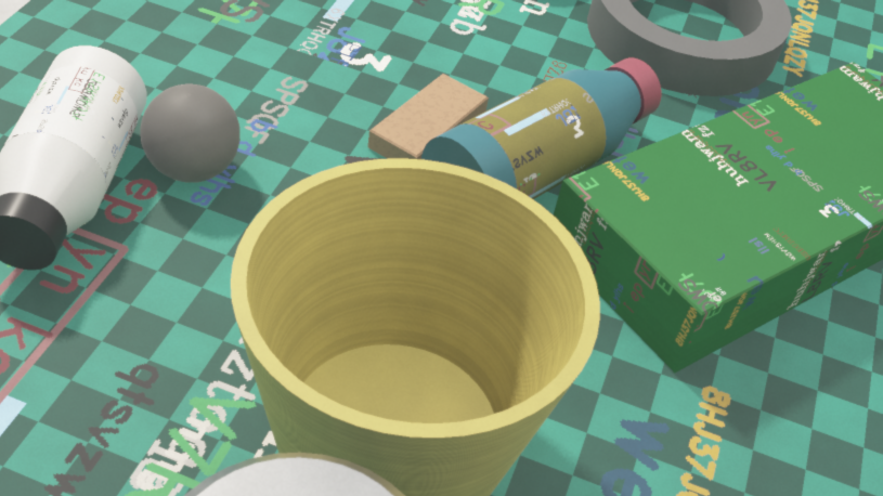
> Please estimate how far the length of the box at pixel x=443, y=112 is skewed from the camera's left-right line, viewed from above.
Roughly 55°
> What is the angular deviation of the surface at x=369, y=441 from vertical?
Roughly 10°
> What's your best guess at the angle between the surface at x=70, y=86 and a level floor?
Roughly 1°
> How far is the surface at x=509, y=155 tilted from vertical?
Roughly 55°
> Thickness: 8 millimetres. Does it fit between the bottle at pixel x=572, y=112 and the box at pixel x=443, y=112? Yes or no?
Yes
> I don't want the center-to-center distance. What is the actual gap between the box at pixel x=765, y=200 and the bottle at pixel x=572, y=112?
Roughly 12 millimetres
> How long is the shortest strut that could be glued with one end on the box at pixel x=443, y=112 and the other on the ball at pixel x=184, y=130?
Roughly 61 millimetres
